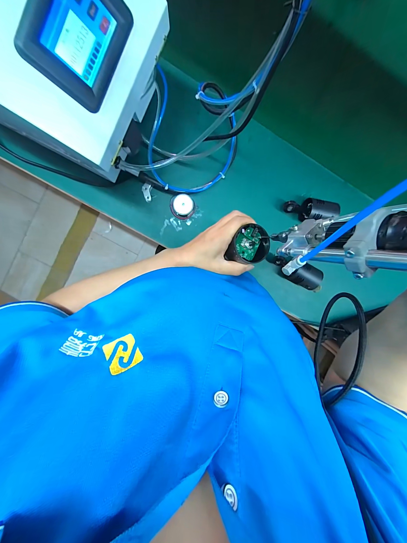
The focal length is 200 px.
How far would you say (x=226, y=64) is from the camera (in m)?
0.414

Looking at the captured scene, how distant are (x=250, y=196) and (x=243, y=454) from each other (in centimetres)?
47.7

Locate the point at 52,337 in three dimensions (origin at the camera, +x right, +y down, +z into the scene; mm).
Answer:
(-115, 50, 154)

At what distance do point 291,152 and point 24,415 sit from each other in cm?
58.1

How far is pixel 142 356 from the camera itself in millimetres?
150

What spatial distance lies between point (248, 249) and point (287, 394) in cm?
18.3

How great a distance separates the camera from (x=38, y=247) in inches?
44.65

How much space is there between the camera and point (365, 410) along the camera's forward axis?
21.5 cm

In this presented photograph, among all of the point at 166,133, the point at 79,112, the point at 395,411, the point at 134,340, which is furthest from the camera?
the point at 166,133

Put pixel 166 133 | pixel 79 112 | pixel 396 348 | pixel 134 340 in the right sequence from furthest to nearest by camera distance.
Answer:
pixel 166 133 > pixel 79 112 > pixel 396 348 > pixel 134 340

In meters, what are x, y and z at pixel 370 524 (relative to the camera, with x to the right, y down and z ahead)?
(0.116, 0.175, 0.140)

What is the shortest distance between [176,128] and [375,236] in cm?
47.4

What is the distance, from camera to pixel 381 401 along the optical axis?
0.735 ft

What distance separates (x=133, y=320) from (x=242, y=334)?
0.317 ft

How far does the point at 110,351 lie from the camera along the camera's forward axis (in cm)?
15.0

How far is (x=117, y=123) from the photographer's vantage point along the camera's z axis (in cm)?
26.8

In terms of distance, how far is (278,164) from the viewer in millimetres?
465

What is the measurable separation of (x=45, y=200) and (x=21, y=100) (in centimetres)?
115.9

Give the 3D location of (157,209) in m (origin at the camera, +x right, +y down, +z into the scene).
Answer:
(-0.106, -0.144, 0.469)

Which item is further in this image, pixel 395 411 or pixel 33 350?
pixel 395 411

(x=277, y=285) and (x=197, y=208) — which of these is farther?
(x=277, y=285)

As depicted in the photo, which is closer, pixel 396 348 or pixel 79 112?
pixel 396 348

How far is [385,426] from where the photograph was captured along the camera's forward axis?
20.6 cm
